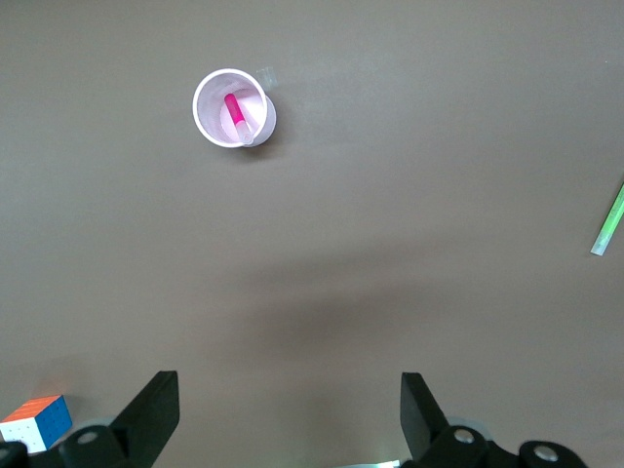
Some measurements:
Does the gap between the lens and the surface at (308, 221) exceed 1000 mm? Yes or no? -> No.
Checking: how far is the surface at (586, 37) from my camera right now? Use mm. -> 503 mm.
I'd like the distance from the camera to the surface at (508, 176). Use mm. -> 541 mm.
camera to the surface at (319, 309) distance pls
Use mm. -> 591 mm.
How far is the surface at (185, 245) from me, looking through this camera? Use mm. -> 579 mm.
